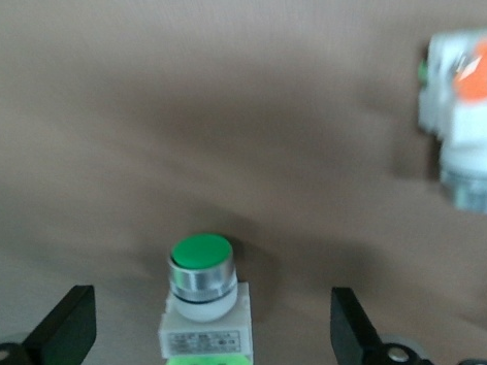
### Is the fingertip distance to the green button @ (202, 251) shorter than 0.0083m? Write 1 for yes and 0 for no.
0

